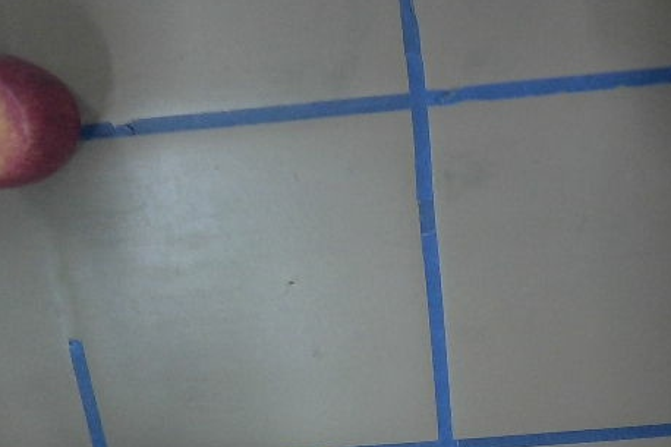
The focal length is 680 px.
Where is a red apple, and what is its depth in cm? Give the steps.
Position in the image: (5, 119)
Edge pixels: (4, 56), (4, 186)
Apparent span = 186 − 56 = 130 px
Real span ≈ 7.2 cm
Depth = focal length × real span / apparent span = 680 × 7.2 / 130 = 37.7 cm
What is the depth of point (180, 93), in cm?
41.4
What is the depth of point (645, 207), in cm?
42.8
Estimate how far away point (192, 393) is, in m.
0.472
